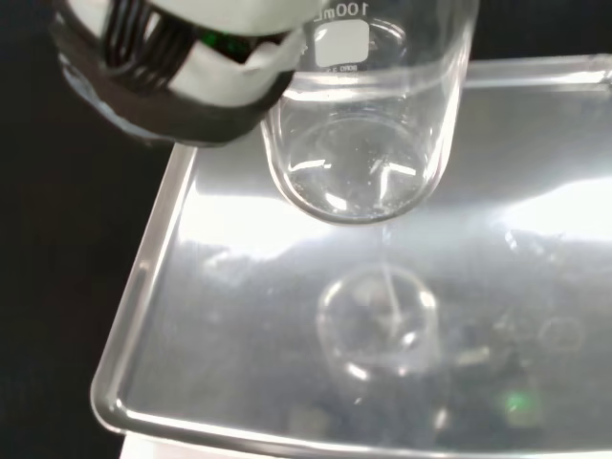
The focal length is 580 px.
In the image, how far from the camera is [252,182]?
230 mm

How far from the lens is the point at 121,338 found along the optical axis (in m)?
0.195

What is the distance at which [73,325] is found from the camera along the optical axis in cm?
20.2

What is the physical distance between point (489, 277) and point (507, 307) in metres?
0.012

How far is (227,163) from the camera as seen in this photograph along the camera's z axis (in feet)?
0.781

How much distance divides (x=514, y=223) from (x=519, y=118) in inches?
2.05

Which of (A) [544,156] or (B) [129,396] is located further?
(A) [544,156]

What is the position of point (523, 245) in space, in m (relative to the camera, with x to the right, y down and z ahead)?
(0.072, 0.005, 0.196)

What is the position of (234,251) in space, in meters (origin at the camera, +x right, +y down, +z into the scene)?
(-0.027, 0.008, 0.211)

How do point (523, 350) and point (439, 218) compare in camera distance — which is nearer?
point (523, 350)

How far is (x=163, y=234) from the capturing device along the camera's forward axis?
220mm

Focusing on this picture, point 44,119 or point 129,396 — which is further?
point 44,119

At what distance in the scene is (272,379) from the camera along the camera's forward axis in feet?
0.590

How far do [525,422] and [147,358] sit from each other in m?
0.116

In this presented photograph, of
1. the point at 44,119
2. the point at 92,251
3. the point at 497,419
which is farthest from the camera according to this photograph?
the point at 44,119

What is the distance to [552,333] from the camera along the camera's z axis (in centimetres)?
17.6

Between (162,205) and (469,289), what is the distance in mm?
120

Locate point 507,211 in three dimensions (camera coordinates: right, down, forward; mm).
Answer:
(69, -7, 205)

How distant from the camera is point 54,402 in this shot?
186 millimetres

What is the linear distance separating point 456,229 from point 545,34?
11.2cm

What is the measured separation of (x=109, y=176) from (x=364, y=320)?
126mm

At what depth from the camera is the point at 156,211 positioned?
0.227 meters

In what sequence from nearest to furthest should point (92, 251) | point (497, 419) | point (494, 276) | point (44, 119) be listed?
point (497, 419) → point (494, 276) → point (92, 251) → point (44, 119)
